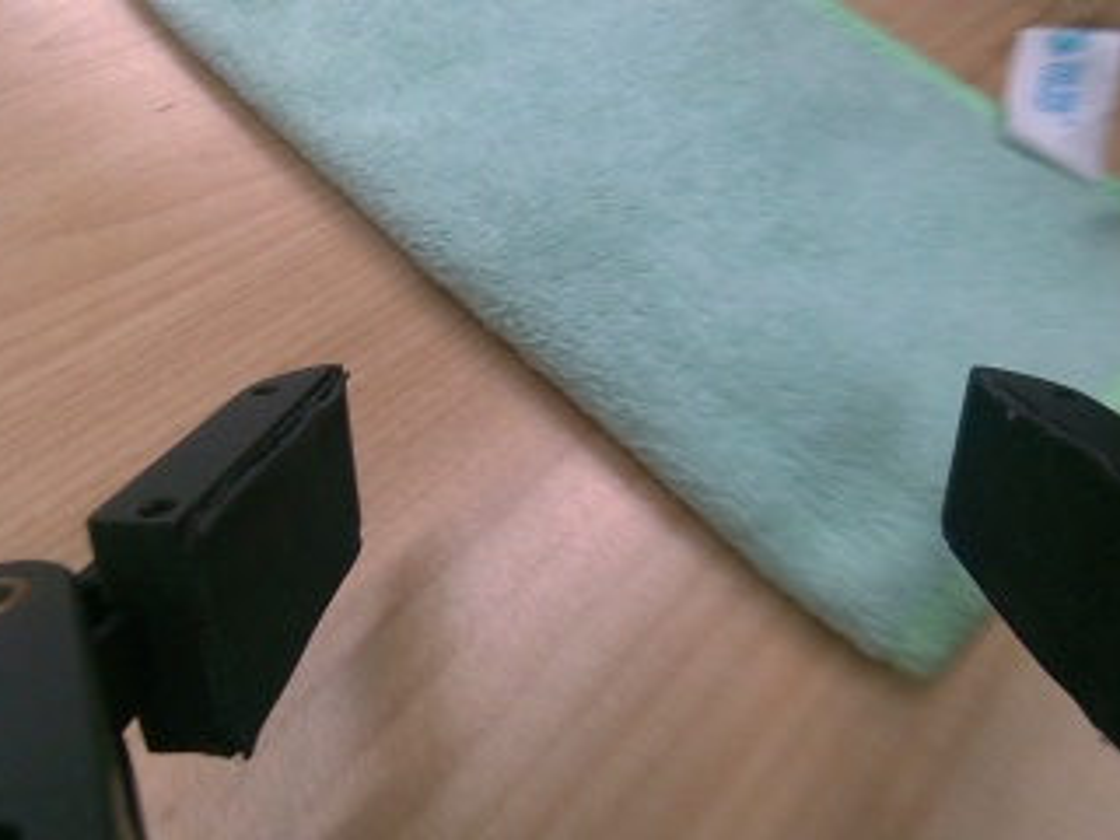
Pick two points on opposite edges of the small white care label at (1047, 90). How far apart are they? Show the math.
Real size ≈ 2.4 cm
Edge pixels: (1009, 82), (1115, 106)
Apparent size = √((1115 − 1009)² + (106 − 82)²) = 109 px
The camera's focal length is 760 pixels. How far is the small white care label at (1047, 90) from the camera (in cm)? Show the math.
Distance = focal length × real size / apparent size = 760 × 2.4 / 109 = 16.7 cm
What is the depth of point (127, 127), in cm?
16.3
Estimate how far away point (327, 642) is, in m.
0.114
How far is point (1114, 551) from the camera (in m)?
0.071
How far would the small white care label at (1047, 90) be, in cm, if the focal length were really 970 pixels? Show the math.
Distance = focal length × real size / apparent size = 970 × 2.4 / 109 = 21.4 cm
